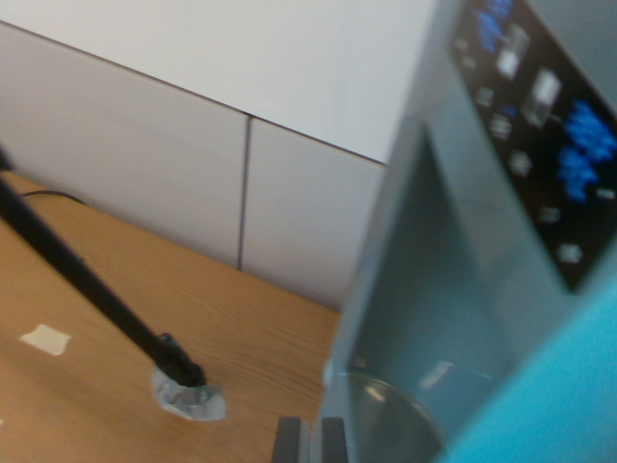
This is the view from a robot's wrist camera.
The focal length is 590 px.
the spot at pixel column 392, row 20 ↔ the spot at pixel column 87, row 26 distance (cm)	28
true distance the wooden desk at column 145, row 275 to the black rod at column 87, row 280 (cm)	25
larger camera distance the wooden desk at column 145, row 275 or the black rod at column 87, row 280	wooden desk
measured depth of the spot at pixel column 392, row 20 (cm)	43
